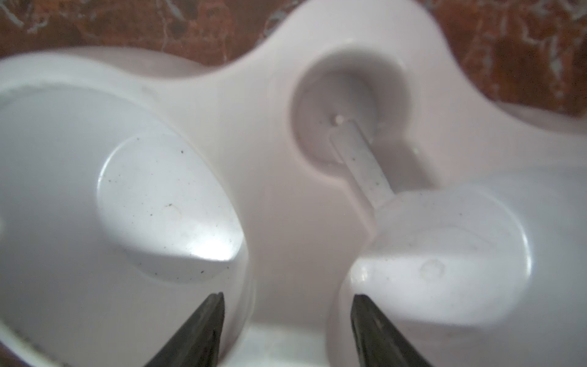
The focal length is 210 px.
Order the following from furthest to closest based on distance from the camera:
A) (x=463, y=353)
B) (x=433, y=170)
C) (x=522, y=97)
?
1. (x=463, y=353)
2. (x=522, y=97)
3. (x=433, y=170)

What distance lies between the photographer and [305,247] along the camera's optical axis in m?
0.069

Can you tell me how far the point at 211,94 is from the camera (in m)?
0.061

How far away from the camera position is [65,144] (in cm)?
10.2

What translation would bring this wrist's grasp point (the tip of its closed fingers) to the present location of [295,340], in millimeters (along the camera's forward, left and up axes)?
(-17, -3, -5)

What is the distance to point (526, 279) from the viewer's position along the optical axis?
0.360 ft

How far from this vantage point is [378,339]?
0.216 feet

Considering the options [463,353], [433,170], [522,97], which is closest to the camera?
[433,170]

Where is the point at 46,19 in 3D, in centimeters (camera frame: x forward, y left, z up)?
(10.6, 12.3, 7.9)

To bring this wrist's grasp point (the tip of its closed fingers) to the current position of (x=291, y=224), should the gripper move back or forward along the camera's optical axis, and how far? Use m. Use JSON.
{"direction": "back", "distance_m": 0.027}

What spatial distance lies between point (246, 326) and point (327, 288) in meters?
0.034

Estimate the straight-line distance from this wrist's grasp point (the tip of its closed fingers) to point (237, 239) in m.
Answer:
0.047

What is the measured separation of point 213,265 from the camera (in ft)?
0.431

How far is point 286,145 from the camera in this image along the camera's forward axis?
6.2 centimetres

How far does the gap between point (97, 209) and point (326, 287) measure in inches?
5.59

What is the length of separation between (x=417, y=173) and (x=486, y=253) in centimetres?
8.0

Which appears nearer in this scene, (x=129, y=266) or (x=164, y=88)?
(x=164, y=88)

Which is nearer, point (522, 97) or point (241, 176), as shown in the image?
point (241, 176)

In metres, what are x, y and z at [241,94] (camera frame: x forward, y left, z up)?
(0.060, 0.013, 0.025)

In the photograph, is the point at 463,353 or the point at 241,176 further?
the point at 463,353

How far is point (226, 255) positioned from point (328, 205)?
8.8 cm

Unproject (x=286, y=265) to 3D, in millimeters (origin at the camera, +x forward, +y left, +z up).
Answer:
(71, 0, -26)

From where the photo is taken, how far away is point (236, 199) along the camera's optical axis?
6.6 cm

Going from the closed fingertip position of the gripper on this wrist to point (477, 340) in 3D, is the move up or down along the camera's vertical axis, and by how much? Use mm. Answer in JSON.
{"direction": "down", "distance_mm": 40}

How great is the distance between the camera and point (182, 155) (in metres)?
0.114

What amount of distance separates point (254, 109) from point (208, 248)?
0.097 m

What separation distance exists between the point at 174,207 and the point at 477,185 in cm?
16.1
